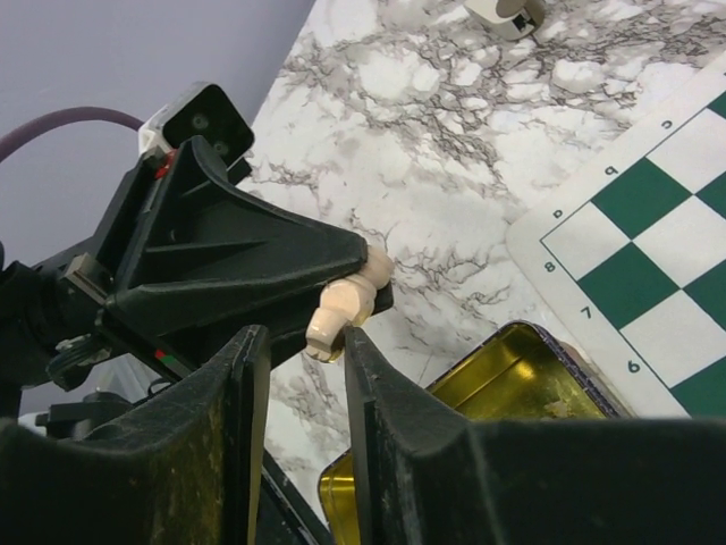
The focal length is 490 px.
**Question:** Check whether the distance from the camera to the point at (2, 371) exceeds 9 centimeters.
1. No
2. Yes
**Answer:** 2

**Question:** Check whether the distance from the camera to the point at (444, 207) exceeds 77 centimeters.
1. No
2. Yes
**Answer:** 1

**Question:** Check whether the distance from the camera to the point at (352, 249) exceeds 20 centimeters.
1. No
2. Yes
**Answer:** 1

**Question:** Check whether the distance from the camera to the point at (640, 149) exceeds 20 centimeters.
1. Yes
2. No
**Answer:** 1

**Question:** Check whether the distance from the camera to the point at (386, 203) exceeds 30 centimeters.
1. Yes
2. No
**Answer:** 1

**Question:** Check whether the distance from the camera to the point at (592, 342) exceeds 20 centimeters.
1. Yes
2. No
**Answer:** 1

